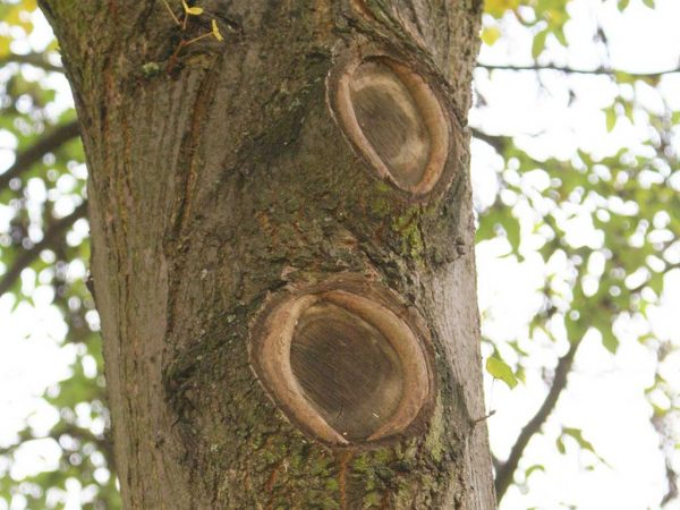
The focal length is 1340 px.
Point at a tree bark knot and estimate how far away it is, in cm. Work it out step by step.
Position in the image: (345, 362)
Edges: (258, 314), (431, 409)
Size in the image = √((431 − 258)² + (409 − 314)²) = 197 px
Real size ≈ 17.0 cm
Distance = focal length × real size ÷ size in the image = 1340 × 17.0 ÷ 197 = 115.6 cm
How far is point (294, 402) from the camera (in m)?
1.12
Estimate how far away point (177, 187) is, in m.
1.26
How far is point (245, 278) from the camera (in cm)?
118.4
